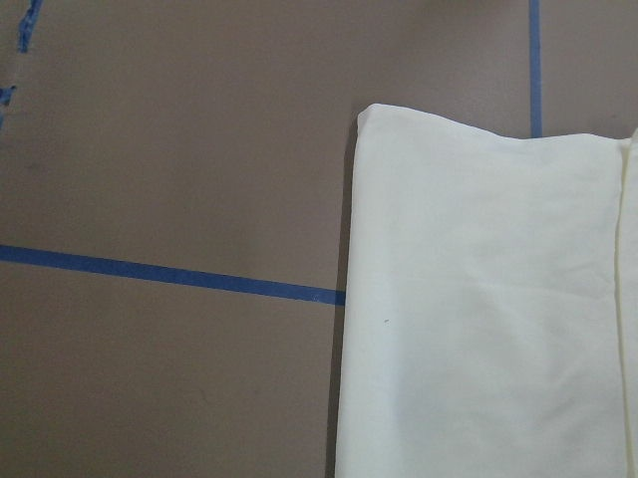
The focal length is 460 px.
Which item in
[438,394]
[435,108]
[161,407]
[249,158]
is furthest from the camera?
[435,108]

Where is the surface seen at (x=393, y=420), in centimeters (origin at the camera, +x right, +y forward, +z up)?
(4.7, 29.9, -11.5)

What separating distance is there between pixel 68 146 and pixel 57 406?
16.8cm

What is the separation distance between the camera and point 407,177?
34.5 centimetres

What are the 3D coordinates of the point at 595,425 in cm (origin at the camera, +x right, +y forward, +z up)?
(19.2, 32.0, -12.8)

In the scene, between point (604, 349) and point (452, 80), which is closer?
point (604, 349)

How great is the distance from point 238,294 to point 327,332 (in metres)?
0.064

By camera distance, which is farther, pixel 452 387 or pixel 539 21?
pixel 539 21

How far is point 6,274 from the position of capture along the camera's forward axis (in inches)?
11.38

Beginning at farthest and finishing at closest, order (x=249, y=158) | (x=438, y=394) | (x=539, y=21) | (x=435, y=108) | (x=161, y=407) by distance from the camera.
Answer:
(x=539, y=21) > (x=435, y=108) > (x=249, y=158) > (x=438, y=394) > (x=161, y=407)

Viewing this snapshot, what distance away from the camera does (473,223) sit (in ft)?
1.127

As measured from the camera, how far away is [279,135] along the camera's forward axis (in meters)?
0.340

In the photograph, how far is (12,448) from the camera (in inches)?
10.50

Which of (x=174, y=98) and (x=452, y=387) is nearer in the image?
(x=452, y=387)

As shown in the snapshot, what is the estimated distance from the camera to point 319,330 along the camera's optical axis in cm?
30.9

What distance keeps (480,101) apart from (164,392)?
0.319 meters

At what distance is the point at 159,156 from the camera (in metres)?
0.322

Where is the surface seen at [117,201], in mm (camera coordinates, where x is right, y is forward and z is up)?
(-135, 310, 27)

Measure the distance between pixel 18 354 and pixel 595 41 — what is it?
0.509 m

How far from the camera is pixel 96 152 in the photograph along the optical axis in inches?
12.46

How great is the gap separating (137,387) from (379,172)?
21.8cm

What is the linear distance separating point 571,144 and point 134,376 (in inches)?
14.53

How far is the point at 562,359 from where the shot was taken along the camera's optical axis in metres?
0.329
